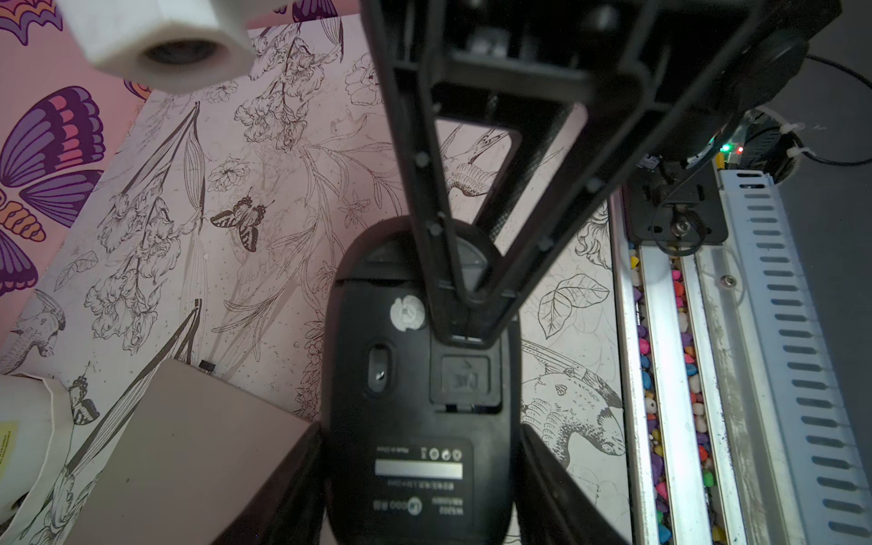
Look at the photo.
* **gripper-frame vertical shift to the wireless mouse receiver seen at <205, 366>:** 0.136 metres down
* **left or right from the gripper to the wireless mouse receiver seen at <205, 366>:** Left
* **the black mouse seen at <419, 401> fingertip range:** 0.022 metres
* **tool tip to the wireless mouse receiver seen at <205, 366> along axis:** 0.172 metres
